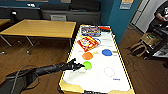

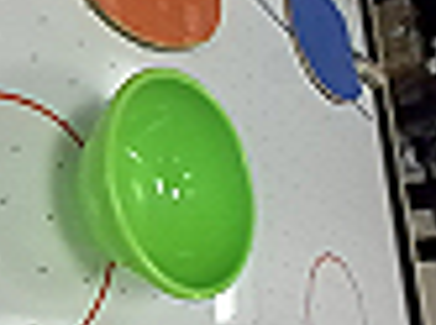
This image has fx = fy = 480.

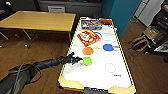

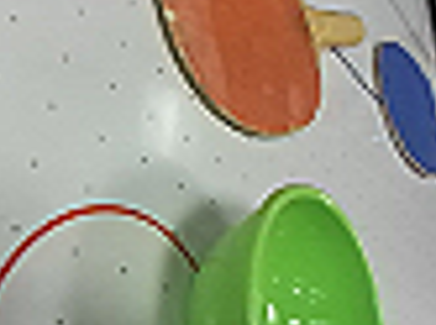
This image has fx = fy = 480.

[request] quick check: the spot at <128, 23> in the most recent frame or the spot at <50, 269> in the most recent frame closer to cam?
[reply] spot at <50, 269> in the most recent frame
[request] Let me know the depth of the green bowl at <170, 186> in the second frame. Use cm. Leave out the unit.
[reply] 27.2
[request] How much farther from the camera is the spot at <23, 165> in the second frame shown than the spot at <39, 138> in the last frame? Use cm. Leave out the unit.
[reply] 4.1
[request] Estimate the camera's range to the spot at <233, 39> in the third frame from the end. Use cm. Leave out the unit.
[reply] 41.0
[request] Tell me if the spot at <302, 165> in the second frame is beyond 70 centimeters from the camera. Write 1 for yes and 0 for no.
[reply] 0
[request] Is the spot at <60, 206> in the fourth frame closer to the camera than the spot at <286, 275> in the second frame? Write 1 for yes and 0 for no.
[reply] 1
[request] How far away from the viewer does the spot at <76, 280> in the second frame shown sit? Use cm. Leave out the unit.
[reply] 22.2
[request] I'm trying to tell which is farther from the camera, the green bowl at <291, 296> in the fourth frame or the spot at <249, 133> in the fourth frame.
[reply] spot at <249, 133> in the fourth frame
